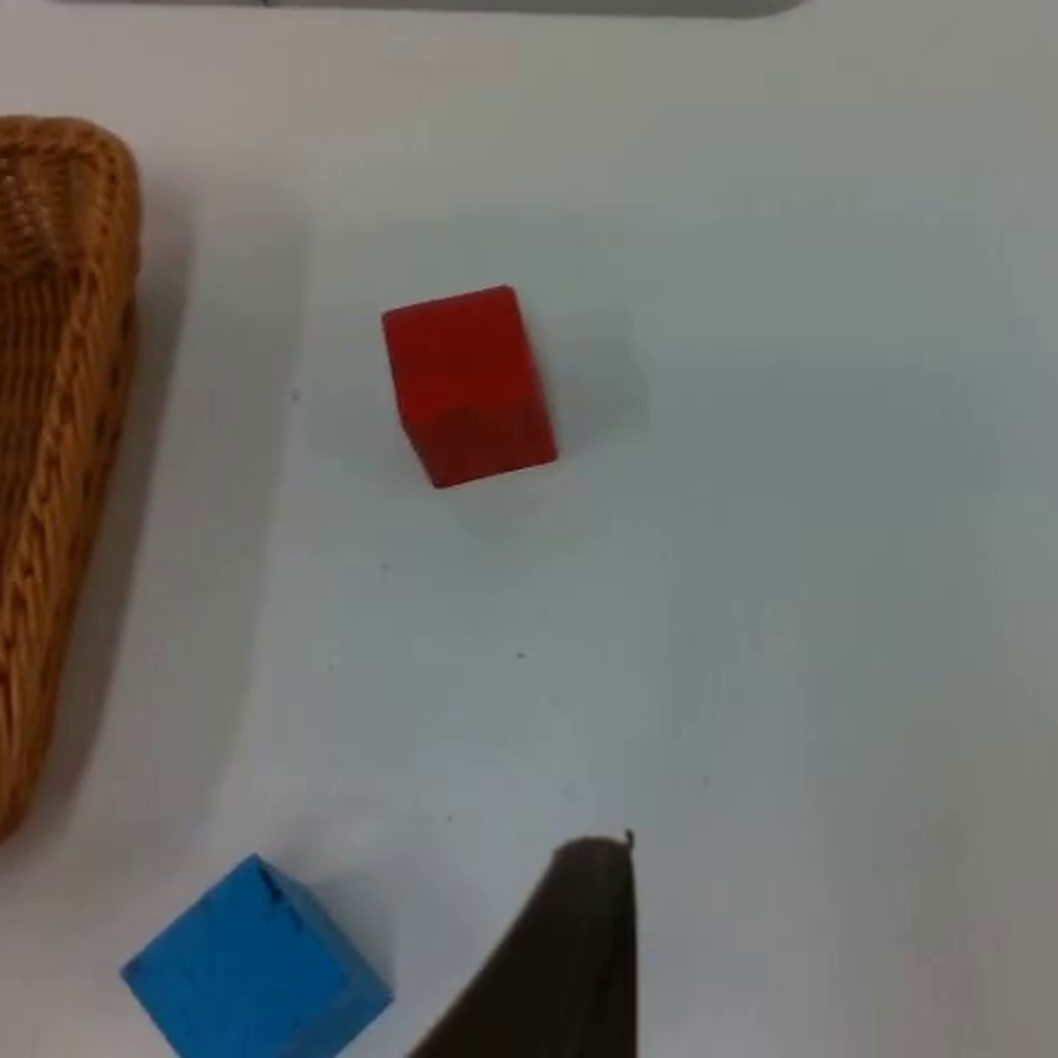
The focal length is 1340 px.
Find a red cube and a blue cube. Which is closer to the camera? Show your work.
Red cube: pixel (468, 386), depth ≈ 46.2 cm
Blue cube: pixel (261, 970), depth ≈ 38.4 cm
Compare the depths: 38.4 < 46.2
Answer: blue cube
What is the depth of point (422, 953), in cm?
43.1
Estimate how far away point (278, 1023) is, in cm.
37.7
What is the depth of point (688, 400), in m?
0.514
